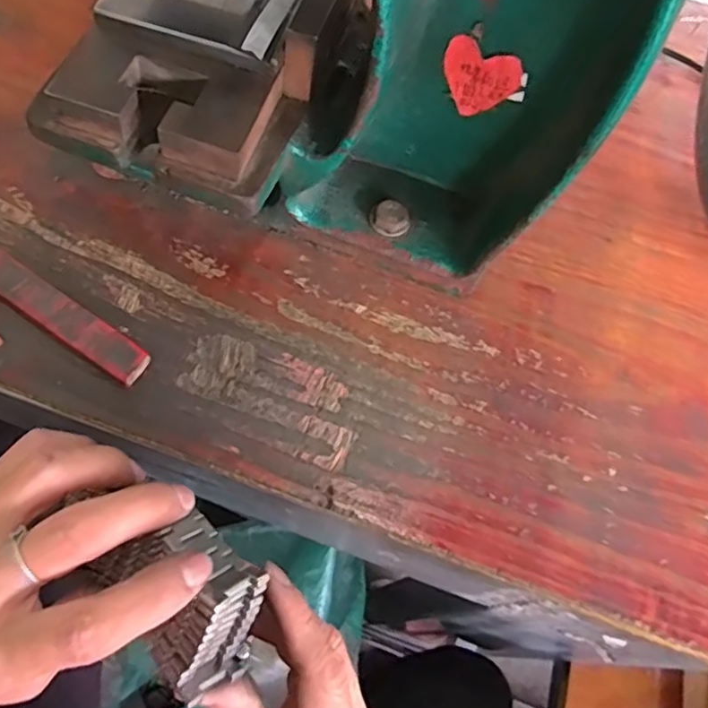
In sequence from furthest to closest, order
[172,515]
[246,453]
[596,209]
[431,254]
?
[596,209]
[431,254]
[246,453]
[172,515]

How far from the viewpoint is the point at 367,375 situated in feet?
1.188

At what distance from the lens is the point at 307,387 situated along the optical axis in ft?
1.164

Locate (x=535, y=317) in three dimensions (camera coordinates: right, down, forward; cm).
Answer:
(10.8, -2.3, 39.4)

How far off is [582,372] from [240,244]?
0.713ft

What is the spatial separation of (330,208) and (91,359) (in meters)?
0.166

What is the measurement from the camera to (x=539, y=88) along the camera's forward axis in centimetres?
31.5

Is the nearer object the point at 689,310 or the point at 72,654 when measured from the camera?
the point at 72,654

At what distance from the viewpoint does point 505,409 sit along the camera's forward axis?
1.207ft

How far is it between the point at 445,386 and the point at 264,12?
224 mm

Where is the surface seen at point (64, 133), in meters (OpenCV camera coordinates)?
(-0.149, -0.114, 0.304)

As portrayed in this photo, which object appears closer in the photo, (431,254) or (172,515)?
(172,515)

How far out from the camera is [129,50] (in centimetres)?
29.5

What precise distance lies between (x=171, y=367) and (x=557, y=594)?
0.764ft

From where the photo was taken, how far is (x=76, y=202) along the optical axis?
0.381 meters

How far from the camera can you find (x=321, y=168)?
0.330 meters

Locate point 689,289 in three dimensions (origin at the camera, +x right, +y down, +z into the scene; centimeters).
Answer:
(21.0, -4.2, 42.2)

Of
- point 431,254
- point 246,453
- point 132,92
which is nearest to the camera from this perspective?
point 132,92

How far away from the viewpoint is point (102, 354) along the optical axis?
0.332m

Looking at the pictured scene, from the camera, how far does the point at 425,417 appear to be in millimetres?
358

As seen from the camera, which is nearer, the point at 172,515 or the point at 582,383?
the point at 172,515

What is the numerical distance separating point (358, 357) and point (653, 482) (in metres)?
0.173

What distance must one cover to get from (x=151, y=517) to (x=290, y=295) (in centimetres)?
19.4
